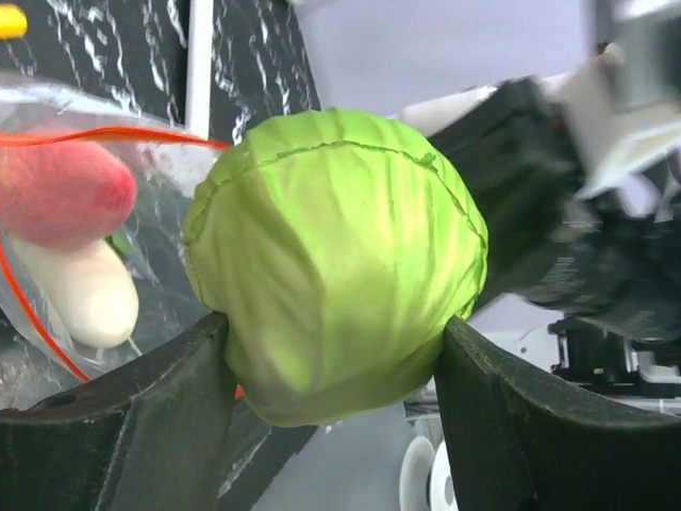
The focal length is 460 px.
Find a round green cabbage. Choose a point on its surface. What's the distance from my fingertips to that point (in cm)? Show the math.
Where the fingertips would meet: at (335, 314), depth ~ 14.9 cm
Round green cabbage: at (336, 226), depth ~ 10.9 cm
Forward = object depth - fingertip depth = 10.9 - 14.9 = -4.0 cm
Right of the fingertips ~ 0.1 cm
Down from the fingertips ~ -2.6 cm
Distance = sqrt(forward**2 + right**2 + down**2) = sqrt((-4.0)**2 + 0.1**2 + (-2.6)**2) = 4.8 cm
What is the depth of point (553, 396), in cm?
7.5
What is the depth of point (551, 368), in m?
0.509
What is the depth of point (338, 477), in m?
0.707
